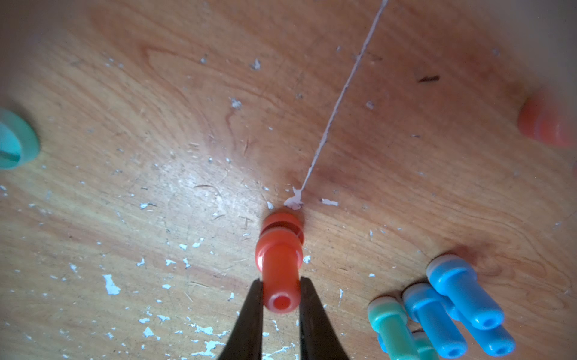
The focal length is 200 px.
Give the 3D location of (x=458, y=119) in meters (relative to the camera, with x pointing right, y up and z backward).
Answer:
(0.087, 0.026, -0.100)

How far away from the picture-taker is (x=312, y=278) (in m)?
0.143

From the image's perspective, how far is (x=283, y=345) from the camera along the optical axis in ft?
0.578

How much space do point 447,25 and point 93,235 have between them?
0.679 ft

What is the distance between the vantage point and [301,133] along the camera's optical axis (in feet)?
0.327

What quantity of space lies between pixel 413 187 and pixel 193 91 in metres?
0.124

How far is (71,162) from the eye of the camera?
0.336 feet

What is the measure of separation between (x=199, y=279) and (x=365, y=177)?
125 mm

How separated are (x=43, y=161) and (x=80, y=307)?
11.0 centimetres

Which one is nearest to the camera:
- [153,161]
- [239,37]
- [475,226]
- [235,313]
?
[239,37]

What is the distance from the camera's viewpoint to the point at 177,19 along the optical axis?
80mm

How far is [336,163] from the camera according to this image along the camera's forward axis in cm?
10.7

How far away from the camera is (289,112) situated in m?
0.096

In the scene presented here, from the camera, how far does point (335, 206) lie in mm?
118

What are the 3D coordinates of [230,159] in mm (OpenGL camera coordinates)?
(-27, 8, -104)

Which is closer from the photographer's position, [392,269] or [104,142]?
[104,142]

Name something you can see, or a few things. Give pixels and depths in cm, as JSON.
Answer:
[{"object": "orange plastic stamp", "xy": [279, 262], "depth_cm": 9.4}]

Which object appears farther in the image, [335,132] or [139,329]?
[139,329]
